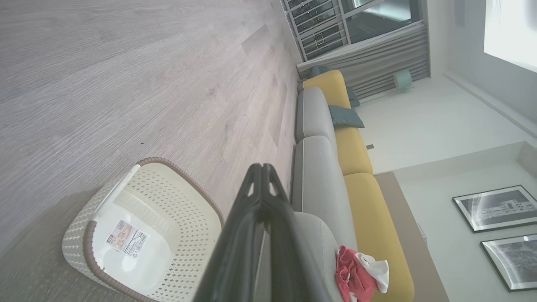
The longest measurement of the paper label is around 0.080 meters.
